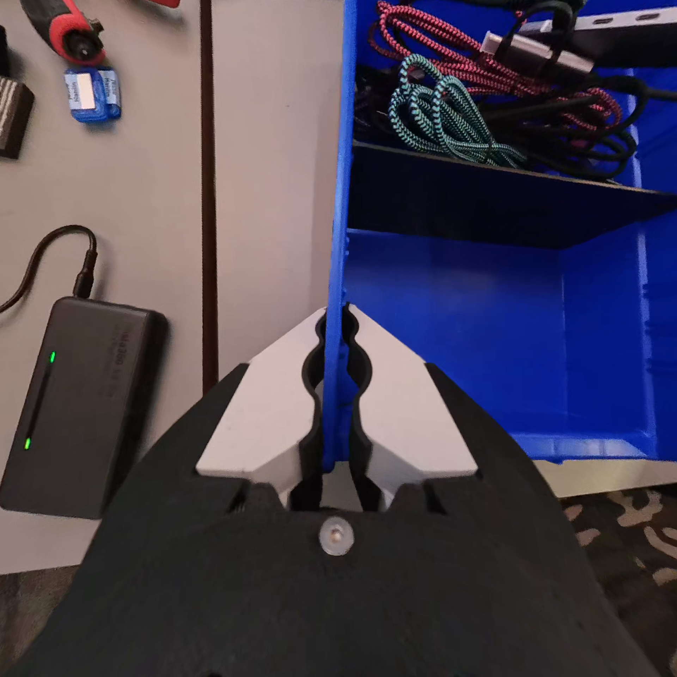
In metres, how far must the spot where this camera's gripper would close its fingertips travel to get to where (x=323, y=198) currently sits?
0.105

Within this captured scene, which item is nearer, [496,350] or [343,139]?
[343,139]

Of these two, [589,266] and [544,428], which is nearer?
[544,428]

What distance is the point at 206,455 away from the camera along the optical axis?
6.7 centimetres

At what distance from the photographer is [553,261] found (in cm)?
22.8

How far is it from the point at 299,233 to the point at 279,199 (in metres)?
0.029

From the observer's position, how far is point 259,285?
7.74 inches

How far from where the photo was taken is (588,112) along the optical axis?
17.6 centimetres

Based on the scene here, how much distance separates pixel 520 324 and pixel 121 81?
0.350m

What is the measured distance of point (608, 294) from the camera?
0.647ft

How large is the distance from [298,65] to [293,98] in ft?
0.089

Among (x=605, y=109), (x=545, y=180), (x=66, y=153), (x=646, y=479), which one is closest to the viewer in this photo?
(x=545, y=180)

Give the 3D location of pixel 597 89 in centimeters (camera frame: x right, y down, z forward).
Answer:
(15.9, -15.2, 17.4)

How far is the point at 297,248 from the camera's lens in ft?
0.666

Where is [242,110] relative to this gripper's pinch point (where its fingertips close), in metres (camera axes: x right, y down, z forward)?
(-0.069, -0.149, 0.053)

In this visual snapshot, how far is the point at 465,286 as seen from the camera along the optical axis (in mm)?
216

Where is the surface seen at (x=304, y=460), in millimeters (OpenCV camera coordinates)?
(-9, 30, 71)

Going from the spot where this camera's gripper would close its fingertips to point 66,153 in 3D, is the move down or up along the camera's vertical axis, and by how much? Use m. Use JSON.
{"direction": "up", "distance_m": 0.115}

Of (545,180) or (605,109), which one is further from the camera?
(605,109)

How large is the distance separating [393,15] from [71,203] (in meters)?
0.237

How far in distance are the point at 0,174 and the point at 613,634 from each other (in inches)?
13.66

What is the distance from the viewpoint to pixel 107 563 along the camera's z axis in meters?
0.049

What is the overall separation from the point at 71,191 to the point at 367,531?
0.915ft

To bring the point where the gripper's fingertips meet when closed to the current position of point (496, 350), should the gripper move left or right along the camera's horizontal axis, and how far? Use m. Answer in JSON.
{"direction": "right", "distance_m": 0.120}

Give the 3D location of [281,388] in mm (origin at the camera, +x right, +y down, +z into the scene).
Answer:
(-17, 15, 85)

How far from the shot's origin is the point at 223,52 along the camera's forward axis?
0.675 ft

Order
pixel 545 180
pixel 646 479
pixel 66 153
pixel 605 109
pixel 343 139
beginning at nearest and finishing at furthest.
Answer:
pixel 343 139, pixel 545 180, pixel 605 109, pixel 66 153, pixel 646 479
